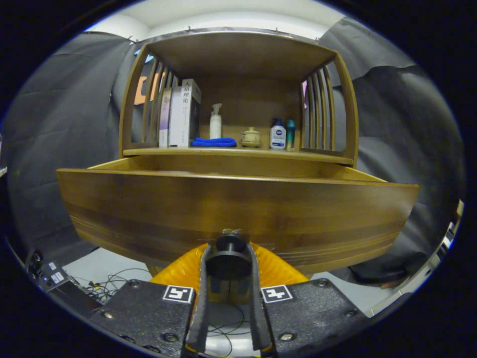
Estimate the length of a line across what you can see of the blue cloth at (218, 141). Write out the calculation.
Physical size ~ 14.0 cm
Endpoints: (193, 141), (236, 142)
Size in the image = sqrt((236 - 193)**2 + (142 - 141)**2) = 43 px
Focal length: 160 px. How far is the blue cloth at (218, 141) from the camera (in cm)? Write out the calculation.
Distance from the camera = focal length * physical size / size in the image = 160 * 14.0 / 43 = 52.1 cm
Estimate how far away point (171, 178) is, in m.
0.145
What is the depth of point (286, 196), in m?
0.150
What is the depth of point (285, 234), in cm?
16.3
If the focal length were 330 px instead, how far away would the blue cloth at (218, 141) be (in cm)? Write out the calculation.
Distance from the camera = focal length * physical size / size in the image = 330 * 14.0 / 43 = 107.4 cm
